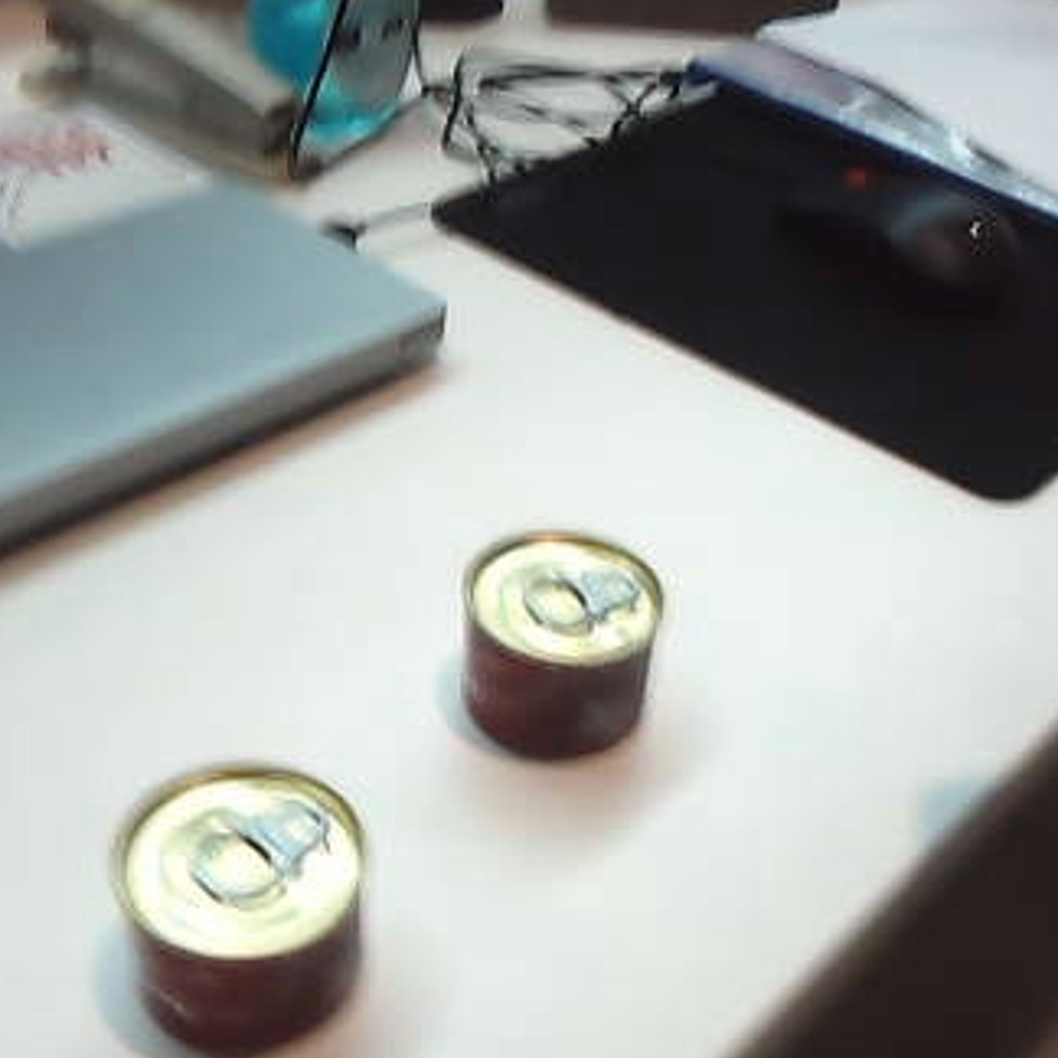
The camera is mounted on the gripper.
Splitting the image down the middle, would the left piece hold more or less of the mouse than the right piece?
1: less
2: more
Answer: 1
Would swinging the camera left bring the mouse closer to the middle of the image?
1: no
2: yes
Answer: 1
